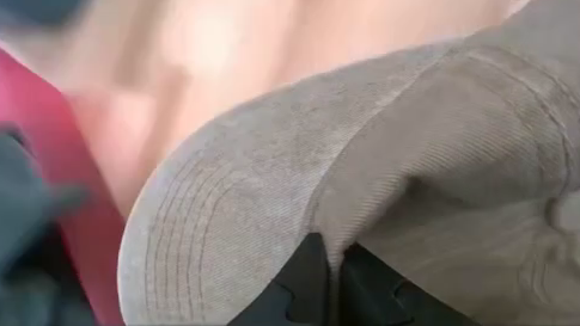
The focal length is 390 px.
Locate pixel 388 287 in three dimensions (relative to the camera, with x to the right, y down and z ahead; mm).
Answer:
(18, 23, 71)

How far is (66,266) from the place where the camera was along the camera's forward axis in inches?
8.01

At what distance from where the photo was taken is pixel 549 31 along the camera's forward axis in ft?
0.361

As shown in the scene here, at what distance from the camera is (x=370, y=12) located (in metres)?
0.262

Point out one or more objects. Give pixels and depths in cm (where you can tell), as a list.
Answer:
- crown (321, 223): 10.3 cm
- brim (208, 243)
- tan corduroy cap (303, 183)

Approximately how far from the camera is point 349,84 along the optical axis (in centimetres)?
12.3

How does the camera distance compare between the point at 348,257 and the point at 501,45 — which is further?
the point at 501,45

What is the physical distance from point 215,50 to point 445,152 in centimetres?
22.6

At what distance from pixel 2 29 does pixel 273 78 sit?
261 millimetres

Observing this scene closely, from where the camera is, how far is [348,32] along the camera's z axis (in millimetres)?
263

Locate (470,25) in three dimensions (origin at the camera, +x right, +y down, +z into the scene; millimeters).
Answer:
(112, -85, 242)

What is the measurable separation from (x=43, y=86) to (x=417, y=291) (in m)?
0.328

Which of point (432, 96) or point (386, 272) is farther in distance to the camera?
point (432, 96)

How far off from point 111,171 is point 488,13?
0.278 metres

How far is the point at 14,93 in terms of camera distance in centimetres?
26.7

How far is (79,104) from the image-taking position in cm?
31.3

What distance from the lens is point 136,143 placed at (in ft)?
0.950

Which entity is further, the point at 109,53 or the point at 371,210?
the point at 109,53
